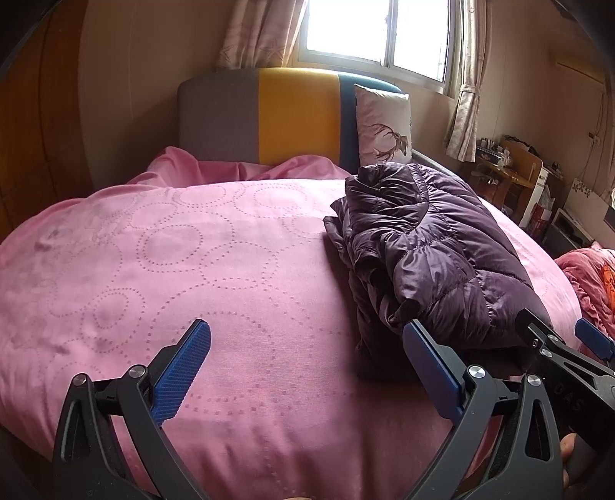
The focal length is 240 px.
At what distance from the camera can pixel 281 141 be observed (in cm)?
103.9

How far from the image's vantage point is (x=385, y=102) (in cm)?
95.9

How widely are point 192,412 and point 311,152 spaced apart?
116.7 cm

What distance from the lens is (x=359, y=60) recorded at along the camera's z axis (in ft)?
3.664

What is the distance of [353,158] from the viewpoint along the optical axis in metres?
1.167

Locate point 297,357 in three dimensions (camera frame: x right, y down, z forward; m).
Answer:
(-0.009, 0.091, 0.208)

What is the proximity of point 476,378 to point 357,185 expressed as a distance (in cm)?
32.2

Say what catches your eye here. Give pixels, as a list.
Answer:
- jacket [431,254]

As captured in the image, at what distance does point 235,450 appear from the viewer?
135mm

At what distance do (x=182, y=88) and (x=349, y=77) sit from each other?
865 millimetres

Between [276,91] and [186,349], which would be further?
[276,91]

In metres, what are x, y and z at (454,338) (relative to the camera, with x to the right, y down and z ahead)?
(0.107, 0.057, 0.140)

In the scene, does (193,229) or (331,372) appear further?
(193,229)

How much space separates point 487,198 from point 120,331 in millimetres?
2321

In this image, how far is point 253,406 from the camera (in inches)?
6.49

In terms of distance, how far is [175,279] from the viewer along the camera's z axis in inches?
11.03

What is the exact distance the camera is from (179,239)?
1.150ft

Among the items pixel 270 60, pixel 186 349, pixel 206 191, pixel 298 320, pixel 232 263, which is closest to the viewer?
pixel 186 349
